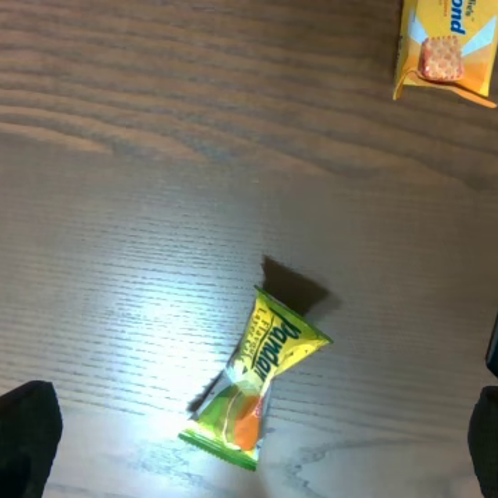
<question>Does reaching the yellow biscuit packet at (450,28) mean moving the hand left or right?</question>
<answer>Right</answer>
<question>Move the jaws to point at the green packet at (223,429): how far each way (cm)?</question>
<answer>Left: 2 cm / down: 16 cm</answer>
<question>In the gripper's frame of reference, is the yellow biscuit packet at (450,28) up or down from the jaws' axis, and how much (cm)?</question>
<answer>Up: 7 cm</answer>
<question>Could you estimate how far the green packet at (223,429) is from the camera (cm)?</question>
<answer>About 29 cm</answer>
<question>Along the gripper's pointing direction, how far is the fingertip plane from the yellow biscuit packet at (450,28) (cm)?</question>
<answer>About 19 cm</answer>
